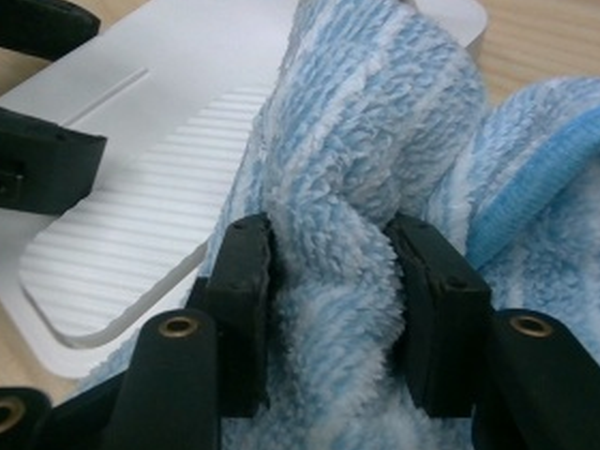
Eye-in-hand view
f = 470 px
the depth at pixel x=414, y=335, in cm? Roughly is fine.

7cm

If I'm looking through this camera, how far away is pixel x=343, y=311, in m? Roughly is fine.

0.08m

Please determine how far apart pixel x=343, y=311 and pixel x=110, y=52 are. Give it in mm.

147mm

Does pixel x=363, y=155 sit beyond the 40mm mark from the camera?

Yes

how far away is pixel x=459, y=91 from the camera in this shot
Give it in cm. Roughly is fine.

9cm

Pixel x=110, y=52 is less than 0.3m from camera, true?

Yes

